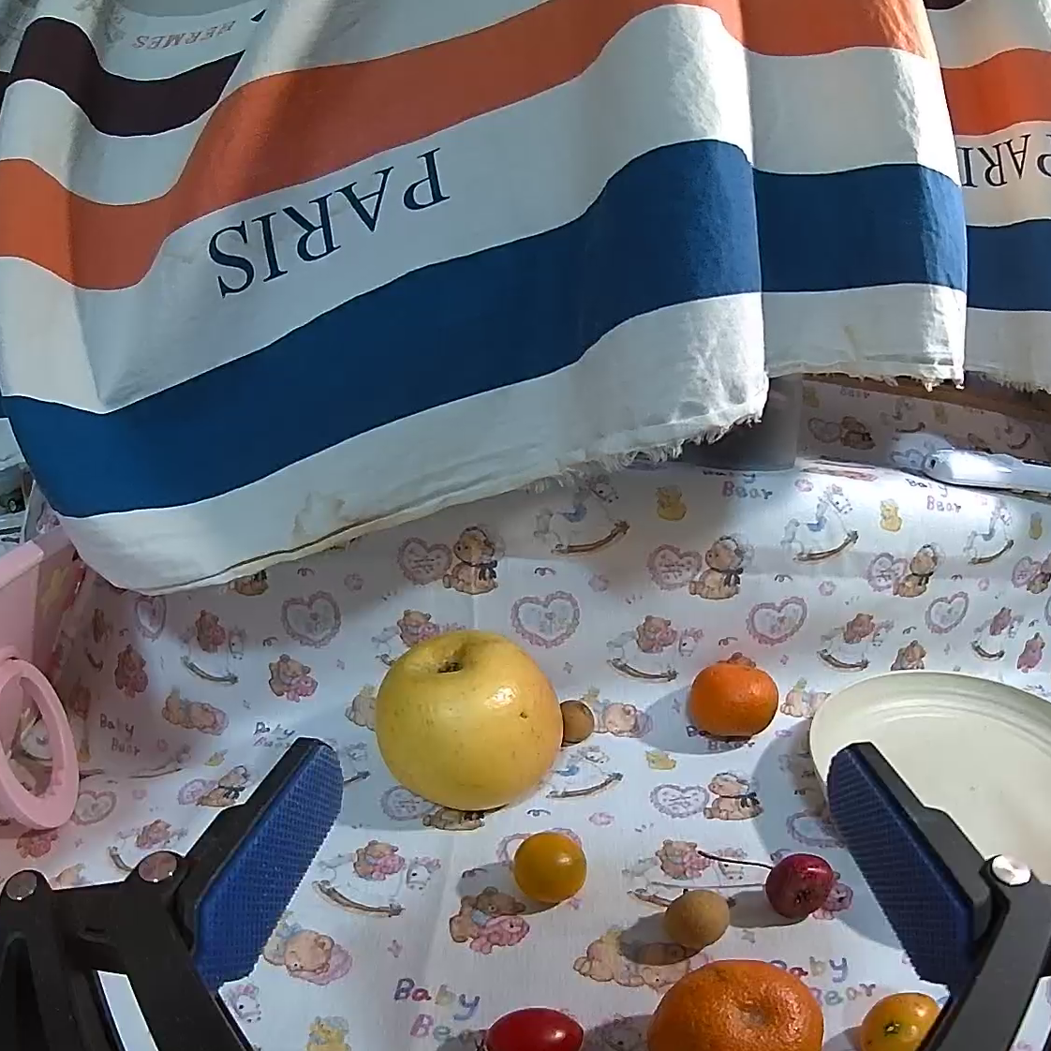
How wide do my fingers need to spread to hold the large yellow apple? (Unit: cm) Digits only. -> 8.2
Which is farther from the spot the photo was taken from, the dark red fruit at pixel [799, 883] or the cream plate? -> cream plate
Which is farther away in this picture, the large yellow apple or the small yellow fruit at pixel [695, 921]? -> large yellow apple
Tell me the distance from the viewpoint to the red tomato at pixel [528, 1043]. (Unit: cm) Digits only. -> 12.4
